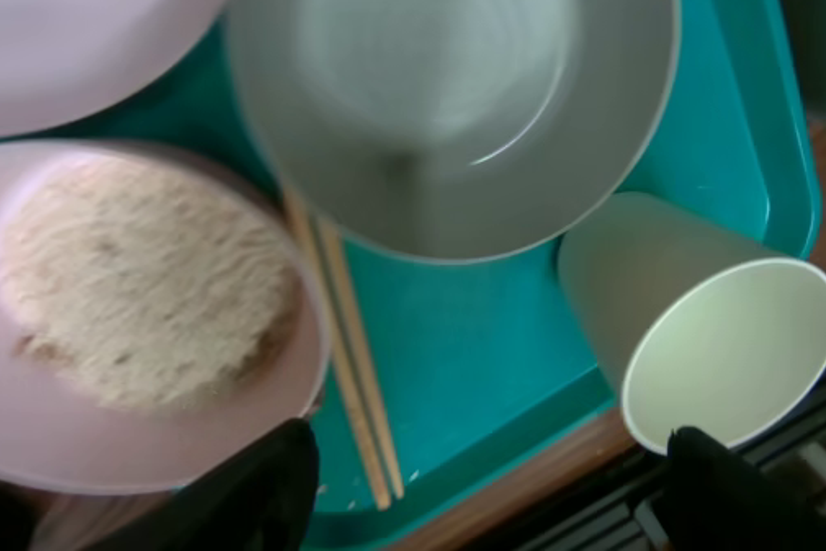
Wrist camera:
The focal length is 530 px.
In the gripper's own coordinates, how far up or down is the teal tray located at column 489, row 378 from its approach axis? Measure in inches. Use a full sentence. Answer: The gripper's vertical error to the teal tray located at column 489, row 378, expressed in its own frame, is 3.6 inches down.
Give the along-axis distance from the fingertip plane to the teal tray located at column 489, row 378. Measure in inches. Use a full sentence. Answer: Along the tool axis, the teal tray sits beyond the tool tip by 5.2 inches.
